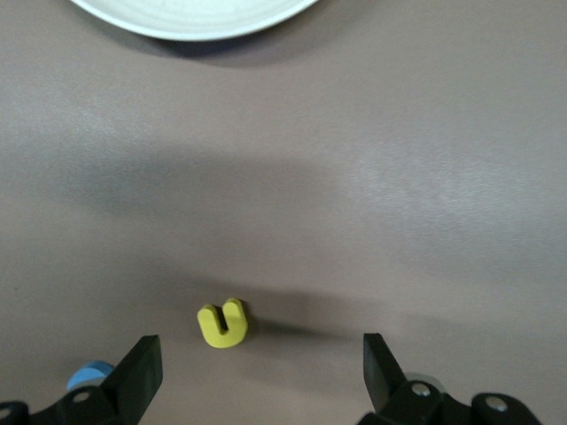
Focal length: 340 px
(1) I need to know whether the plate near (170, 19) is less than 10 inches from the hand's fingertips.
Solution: Yes
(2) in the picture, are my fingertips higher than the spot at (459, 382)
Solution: Yes
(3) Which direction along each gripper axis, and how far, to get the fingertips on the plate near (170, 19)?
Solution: 1.8 inches to the left, 6.1 inches up and 0.9 inches forward
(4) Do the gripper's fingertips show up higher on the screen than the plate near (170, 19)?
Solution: No
